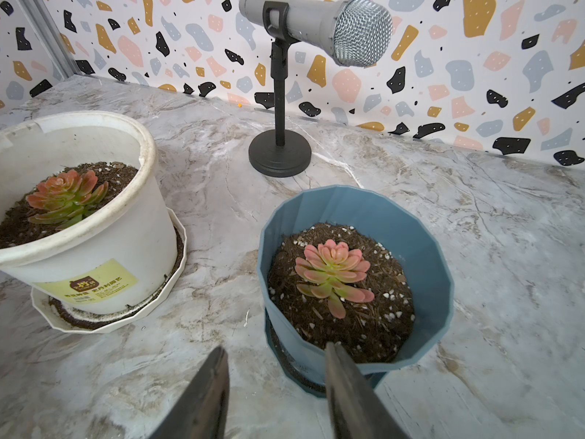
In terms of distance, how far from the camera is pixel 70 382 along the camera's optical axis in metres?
0.223

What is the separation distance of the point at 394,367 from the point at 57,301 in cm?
34.4

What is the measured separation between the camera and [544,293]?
318 millimetres

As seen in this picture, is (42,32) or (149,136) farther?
(42,32)

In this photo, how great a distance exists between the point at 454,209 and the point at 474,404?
0.243 m

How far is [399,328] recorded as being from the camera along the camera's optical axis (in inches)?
7.60

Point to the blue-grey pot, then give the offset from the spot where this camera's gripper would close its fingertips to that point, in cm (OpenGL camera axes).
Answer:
(427, 243), offset (11.0, 3.2, -10.4)

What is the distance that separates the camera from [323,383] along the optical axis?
236 millimetres

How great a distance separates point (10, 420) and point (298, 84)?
1.939 ft

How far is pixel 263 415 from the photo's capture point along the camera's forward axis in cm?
22.2

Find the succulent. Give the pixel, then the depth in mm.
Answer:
[332, 273], 201 mm

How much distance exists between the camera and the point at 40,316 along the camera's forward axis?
0.833 feet

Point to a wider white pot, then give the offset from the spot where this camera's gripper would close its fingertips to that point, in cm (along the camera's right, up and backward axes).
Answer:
(115, 243), offset (-14.1, 3.2, -9.8)

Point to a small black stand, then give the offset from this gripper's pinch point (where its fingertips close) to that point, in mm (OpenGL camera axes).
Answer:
(280, 102), offset (-14, 210, -266)

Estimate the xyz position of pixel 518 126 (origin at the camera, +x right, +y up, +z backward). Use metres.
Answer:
(0.414, 0.160, -0.476)

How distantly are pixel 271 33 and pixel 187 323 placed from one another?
32.3cm

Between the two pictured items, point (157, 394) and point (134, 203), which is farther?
point (157, 394)

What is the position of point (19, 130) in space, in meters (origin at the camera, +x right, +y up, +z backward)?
(-0.259, 0.078, -0.217)

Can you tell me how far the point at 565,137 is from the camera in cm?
47.1

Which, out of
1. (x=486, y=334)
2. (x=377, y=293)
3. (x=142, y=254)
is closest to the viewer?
(x=377, y=293)

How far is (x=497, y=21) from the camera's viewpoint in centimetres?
38.5
